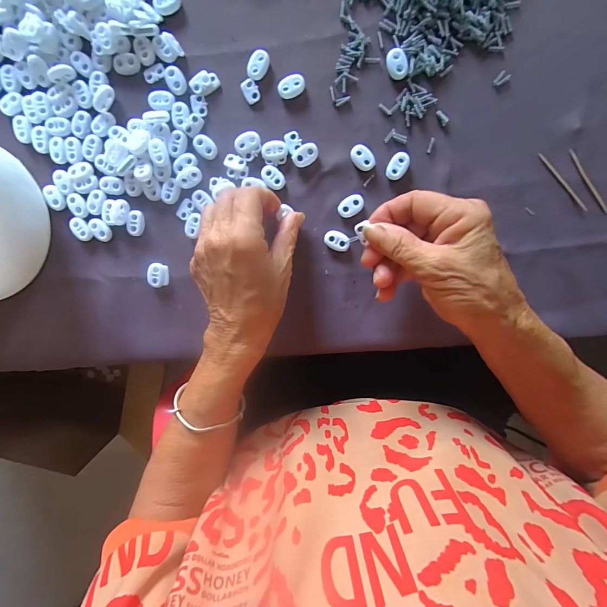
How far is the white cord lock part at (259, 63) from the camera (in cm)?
26.8
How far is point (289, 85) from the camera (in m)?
0.267
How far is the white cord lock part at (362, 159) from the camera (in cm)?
27.4
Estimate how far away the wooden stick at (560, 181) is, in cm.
26.4
